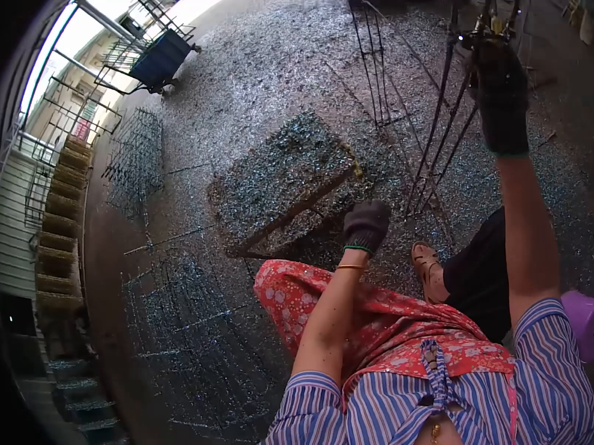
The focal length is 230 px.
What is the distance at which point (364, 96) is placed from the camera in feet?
2.97

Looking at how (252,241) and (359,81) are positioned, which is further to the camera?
(359,81)

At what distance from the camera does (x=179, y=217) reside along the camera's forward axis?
1.26 metres

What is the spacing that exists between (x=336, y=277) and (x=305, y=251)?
0.46 m

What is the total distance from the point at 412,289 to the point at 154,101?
2.98 meters

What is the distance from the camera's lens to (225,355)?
0.81 metres

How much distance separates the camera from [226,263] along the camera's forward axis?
1037 millimetres

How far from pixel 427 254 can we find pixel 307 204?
419mm

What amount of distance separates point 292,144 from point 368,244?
1.421 feet

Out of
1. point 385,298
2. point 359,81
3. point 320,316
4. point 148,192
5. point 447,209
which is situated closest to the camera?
point 320,316

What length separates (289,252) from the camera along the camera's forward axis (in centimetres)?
88.8

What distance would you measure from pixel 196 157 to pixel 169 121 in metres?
0.74

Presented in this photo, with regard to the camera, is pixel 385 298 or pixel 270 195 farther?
pixel 270 195

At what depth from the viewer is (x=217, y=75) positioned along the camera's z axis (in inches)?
58.12

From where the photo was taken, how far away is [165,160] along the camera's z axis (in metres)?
1.47

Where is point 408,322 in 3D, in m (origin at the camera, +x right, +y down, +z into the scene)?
(0.201, 0.187, 0.354)

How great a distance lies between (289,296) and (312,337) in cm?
13.0

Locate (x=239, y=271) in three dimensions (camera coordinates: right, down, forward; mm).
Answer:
(-266, 221, 999)

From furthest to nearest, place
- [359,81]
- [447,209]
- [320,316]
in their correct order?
[359,81]
[447,209]
[320,316]

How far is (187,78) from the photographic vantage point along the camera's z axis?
66.00 inches

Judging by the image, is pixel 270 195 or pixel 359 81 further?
pixel 359 81

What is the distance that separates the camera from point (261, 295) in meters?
0.47

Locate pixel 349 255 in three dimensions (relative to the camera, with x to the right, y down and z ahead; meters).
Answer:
(0.101, 0.064, 0.429)
